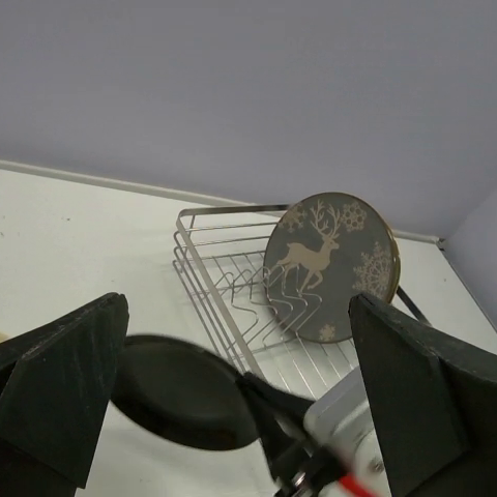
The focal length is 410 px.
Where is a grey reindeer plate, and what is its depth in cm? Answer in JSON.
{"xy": [332, 251], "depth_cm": 57.1}
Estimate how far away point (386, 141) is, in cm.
77.7
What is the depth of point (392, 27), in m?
0.609
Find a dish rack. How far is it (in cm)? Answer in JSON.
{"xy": [221, 240], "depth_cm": 69.0}
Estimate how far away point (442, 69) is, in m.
0.684
